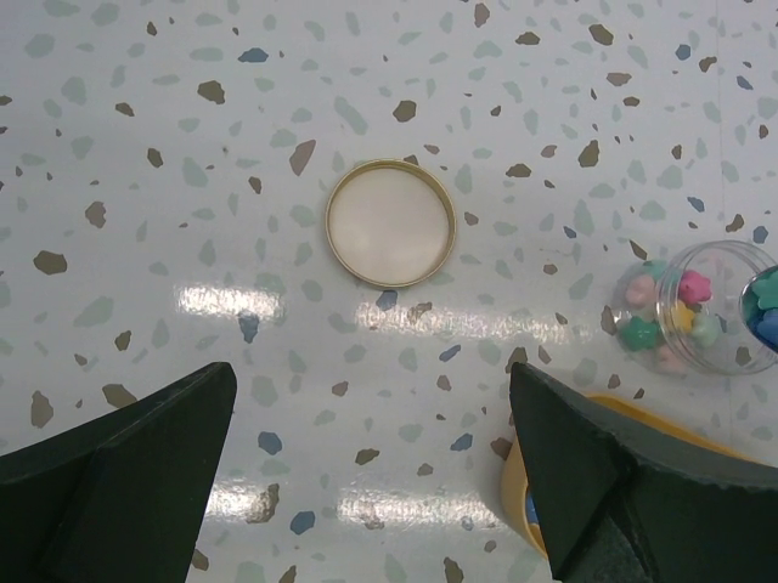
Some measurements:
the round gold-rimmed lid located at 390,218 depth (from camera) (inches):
12.5
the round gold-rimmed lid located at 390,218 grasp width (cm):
8.6
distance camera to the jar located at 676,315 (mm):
309
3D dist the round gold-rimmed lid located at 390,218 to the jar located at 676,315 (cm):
19.9
